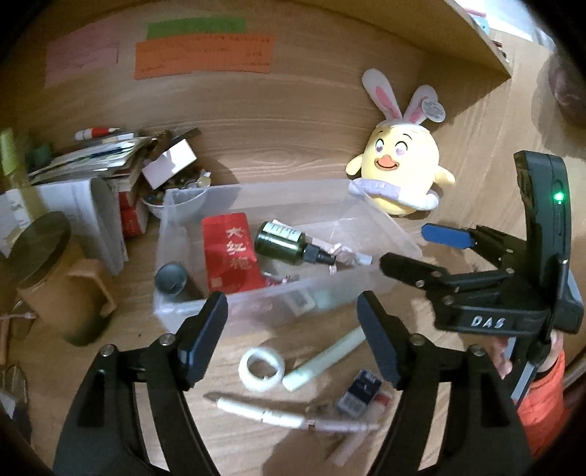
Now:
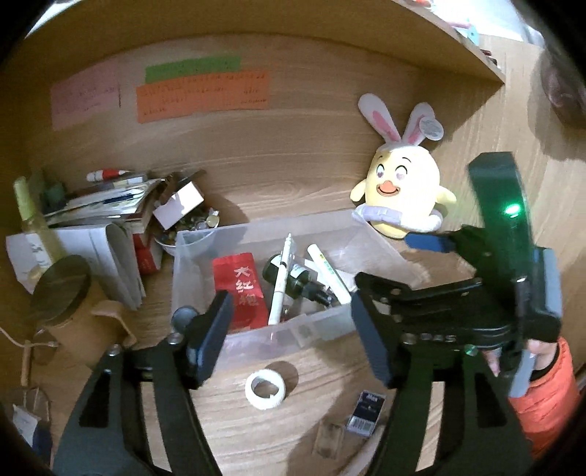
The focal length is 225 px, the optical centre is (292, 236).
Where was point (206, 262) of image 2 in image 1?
[195, 226]
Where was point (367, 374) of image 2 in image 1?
[364, 352]
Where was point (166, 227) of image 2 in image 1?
[154, 187]
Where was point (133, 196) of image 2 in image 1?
[122, 150]
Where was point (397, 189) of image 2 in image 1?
[396, 164]
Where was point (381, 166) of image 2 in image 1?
[381, 140]
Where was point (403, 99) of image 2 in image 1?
[406, 79]
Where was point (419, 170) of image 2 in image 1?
[419, 148]
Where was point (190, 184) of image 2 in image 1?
[184, 141]
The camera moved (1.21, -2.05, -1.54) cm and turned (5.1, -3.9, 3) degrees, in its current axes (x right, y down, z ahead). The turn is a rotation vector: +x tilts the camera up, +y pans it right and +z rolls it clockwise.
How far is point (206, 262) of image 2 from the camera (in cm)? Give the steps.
Same point in image 1: (195, 226)
Lens distortion: too large to triangulate
Depth ≈ 29.8 cm
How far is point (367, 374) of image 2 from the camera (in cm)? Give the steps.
Same point in image 1: (364, 352)
Lens distortion: too large to triangulate
Depth ≈ 20.3 cm
